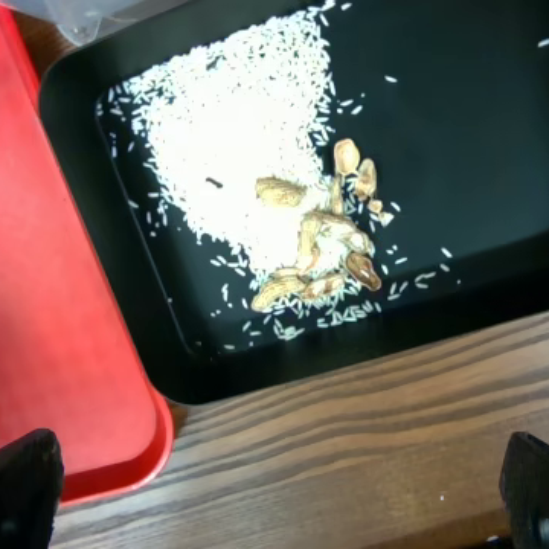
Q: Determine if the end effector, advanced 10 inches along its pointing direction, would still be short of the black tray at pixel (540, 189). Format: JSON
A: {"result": false}
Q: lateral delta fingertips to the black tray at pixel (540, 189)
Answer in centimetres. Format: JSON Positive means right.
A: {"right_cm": 13.5}
